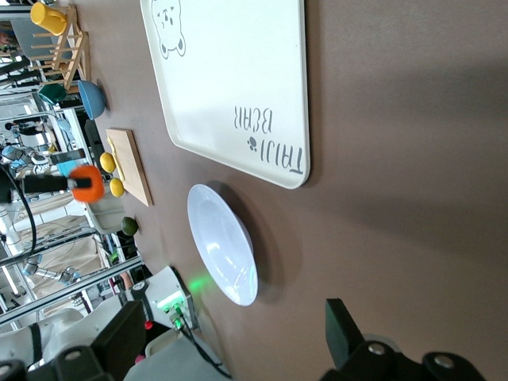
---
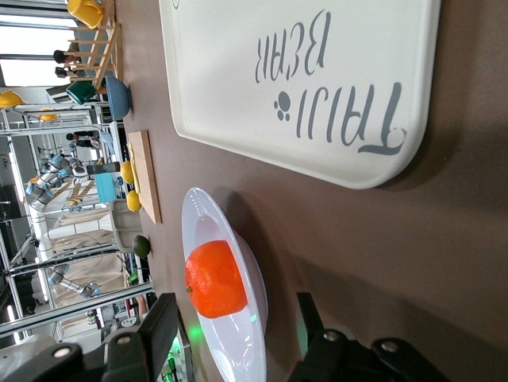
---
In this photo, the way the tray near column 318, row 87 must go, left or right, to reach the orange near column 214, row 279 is left.
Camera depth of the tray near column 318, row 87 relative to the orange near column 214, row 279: closer.
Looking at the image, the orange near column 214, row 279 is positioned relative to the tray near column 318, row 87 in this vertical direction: down.
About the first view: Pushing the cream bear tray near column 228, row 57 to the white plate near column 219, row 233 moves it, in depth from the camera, farther
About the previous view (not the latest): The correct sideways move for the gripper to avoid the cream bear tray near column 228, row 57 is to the right.
